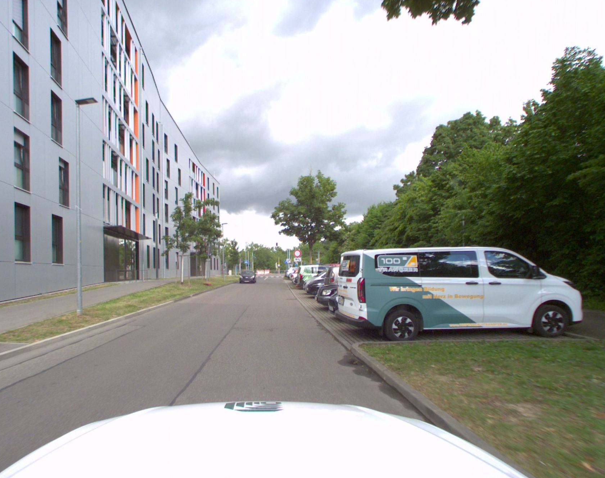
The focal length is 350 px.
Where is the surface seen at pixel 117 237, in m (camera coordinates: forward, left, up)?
(23.43, 13.35, 0.18)

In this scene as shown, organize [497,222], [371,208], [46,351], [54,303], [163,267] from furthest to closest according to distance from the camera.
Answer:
[371,208] > [163,267] > [497,222] > [54,303] > [46,351]

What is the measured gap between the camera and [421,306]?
751 centimetres

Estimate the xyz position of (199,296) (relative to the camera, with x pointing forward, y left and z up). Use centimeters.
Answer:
(1849, 576, -312)

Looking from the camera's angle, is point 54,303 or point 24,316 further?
point 54,303

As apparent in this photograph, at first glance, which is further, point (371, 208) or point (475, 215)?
point (371, 208)

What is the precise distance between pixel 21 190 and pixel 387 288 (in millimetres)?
13593

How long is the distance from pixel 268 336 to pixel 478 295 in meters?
4.45

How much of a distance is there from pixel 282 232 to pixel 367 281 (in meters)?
21.7

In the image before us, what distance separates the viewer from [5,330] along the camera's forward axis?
21.8 ft

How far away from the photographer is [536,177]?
14.6m

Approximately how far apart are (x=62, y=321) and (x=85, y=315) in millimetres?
912

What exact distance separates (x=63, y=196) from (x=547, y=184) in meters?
20.0

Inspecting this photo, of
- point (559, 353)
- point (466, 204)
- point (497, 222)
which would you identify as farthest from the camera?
point (466, 204)

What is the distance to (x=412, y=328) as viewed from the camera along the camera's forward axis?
745cm

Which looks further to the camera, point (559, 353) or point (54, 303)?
point (54, 303)

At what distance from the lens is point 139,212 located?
29.3m

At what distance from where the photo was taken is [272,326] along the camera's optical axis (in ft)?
30.7

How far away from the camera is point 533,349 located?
655 cm

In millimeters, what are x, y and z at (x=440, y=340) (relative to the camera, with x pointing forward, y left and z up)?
(7244, -2659, -2011)

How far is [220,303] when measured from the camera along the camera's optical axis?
15106 millimetres

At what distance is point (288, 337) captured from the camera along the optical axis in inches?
309

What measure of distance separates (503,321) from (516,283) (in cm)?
82
